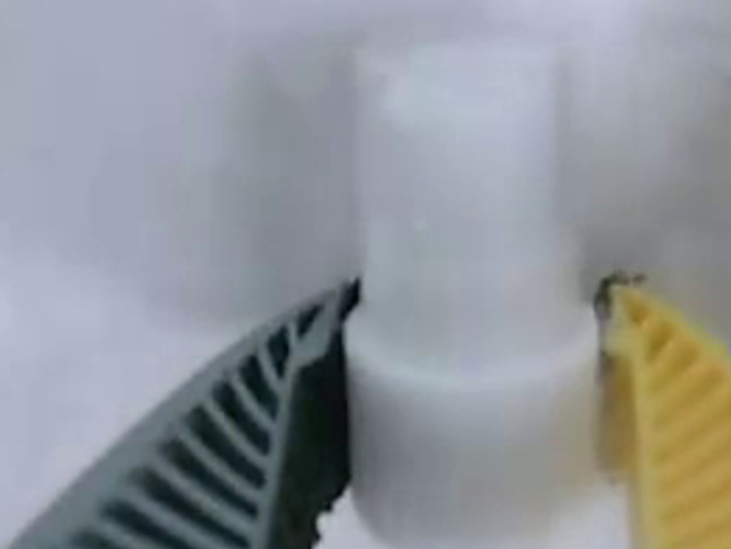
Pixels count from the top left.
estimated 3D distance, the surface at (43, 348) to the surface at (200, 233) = 2 centimeters
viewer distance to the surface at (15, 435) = 15 centimeters
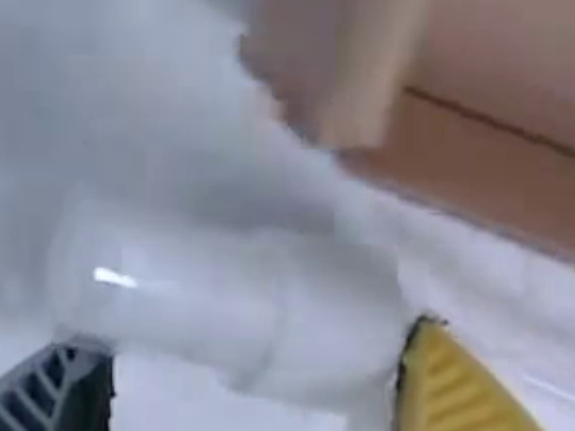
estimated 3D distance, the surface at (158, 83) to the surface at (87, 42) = 1 centimeter
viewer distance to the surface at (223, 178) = 13 centimeters
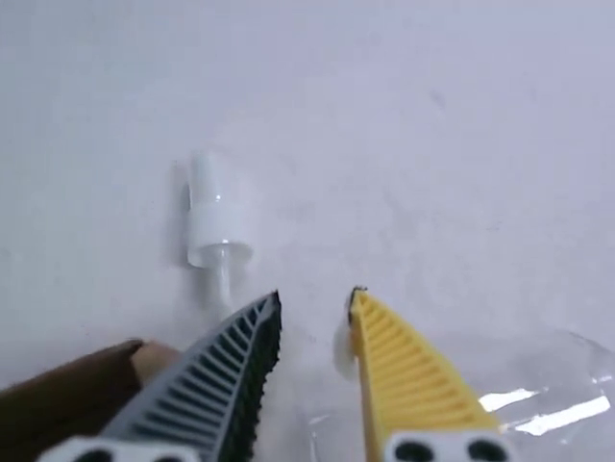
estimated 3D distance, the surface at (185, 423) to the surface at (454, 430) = 5 centimeters
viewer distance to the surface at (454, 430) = 8 centimeters
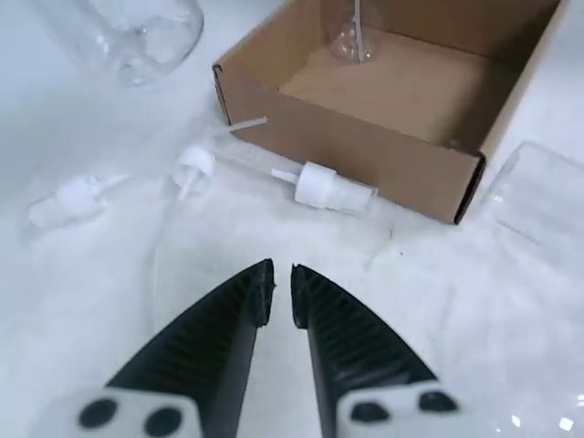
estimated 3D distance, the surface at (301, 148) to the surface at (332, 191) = 3 centimeters
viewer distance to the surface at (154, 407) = 7 centimeters
